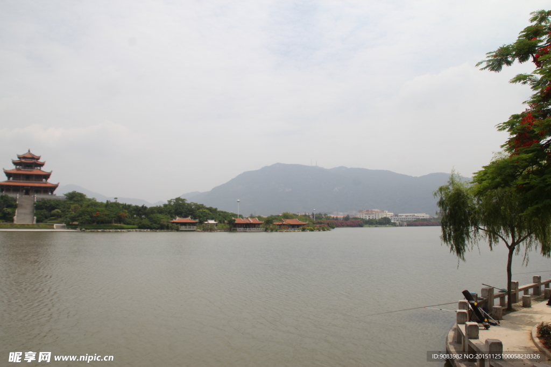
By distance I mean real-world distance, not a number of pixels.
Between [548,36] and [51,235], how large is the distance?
56.8m

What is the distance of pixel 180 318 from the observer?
12000 mm

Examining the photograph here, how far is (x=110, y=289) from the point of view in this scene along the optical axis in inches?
640

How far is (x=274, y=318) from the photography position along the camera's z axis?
11938mm

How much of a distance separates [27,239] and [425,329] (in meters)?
46.2

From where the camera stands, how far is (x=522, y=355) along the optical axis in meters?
6.52

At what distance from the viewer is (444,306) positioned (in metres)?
13.5

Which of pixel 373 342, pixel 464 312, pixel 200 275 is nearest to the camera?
pixel 464 312

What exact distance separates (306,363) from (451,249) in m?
7.29

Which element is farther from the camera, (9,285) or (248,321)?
(9,285)

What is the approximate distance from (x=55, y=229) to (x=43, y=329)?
5899cm

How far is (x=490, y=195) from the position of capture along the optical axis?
10.1m

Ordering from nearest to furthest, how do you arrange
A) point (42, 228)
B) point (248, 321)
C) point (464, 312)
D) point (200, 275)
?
1. point (464, 312)
2. point (248, 321)
3. point (200, 275)
4. point (42, 228)

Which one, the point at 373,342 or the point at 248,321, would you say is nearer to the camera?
the point at 373,342

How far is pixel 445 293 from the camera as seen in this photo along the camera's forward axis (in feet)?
51.6

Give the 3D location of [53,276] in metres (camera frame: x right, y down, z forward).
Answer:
(-12.67, 5.31, 18.91)

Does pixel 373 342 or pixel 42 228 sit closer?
pixel 373 342

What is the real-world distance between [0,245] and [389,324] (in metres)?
38.5

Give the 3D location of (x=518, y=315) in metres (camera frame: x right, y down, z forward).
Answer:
(7.02, 3.80, 9.55)

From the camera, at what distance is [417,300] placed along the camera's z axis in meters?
14.5

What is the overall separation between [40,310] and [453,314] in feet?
51.1

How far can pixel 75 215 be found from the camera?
2436 inches

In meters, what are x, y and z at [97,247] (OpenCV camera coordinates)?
(-18.96, 6.83, 35.31)
